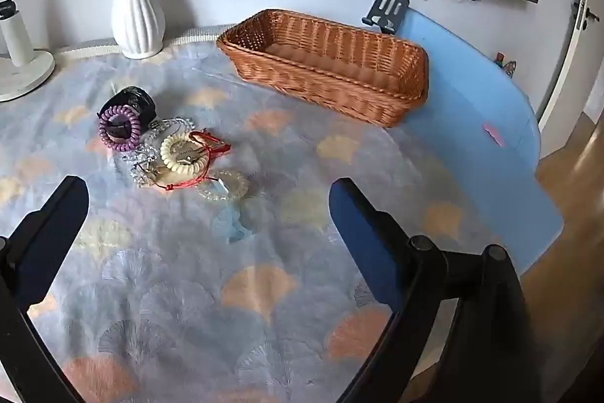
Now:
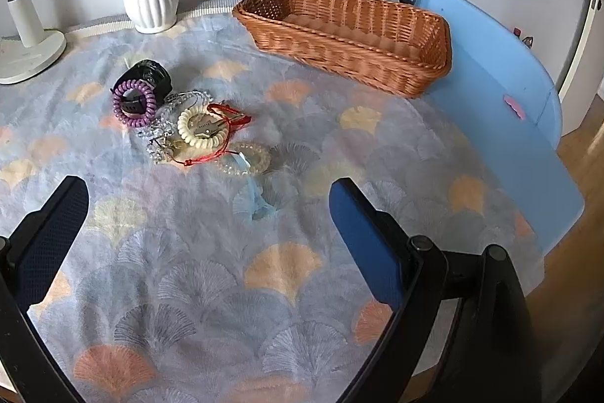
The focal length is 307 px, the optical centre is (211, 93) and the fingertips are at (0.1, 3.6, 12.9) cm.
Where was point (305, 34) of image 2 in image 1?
[286, 66]
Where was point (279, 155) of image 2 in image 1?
[256, 182]
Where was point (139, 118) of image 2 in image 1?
[124, 143]
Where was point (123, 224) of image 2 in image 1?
[107, 244]
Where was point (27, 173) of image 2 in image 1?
[15, 191]
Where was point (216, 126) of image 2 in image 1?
[197, 153]
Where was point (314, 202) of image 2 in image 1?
[291, 227]
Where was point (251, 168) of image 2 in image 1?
[230, 194]
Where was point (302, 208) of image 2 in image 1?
[278, 233]
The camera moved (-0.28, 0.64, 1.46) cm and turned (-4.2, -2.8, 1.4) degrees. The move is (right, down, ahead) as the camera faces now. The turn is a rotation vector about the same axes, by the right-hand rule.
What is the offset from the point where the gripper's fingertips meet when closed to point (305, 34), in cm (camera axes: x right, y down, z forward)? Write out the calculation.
Match in image 1: (286, 66)
Lens distortion: small
With the camera's turn undone = (286, 66) rotated by (4.2, 2.8, -1.4) degrees = (302, 41)
Disparity in y = 41 − 34 = 7 px, too small to triangulate
Depth by eye ≈ 34.5 cm
Right of the camera ≈ 11.2 cm
Down from the camera ≈ -6.9 cm
From the fingertips = (right, down, depth) − fingertips = (11.2, -6.9, 34.5) − (0.1, 3.6, 12.9) = (11.1, -10.5, 21.6) cm
Between the fingers? no
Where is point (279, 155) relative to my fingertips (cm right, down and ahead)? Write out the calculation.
Match in image 1: (256, 182)
Lens distortion: small
With the camera's turn undone = (256, 182) rotated by (4.2, 2.8, -1.4) degrees = (272, 157)
Disparity in x = 272 − 279 = -7 px, too small to triangulate
Depth by eye ≈ 28.1 cm
Right of the camera ≈ 6.4 cm
Down from the camera ≈ 5.9 cm
From the fingertips = (right, down, depth) − fingertips = (6.4, 5.9, 28.1) − (0.1, 3.6, 12.9) = (6.3, 2.3, 15.2) cm
Between the fingers? no
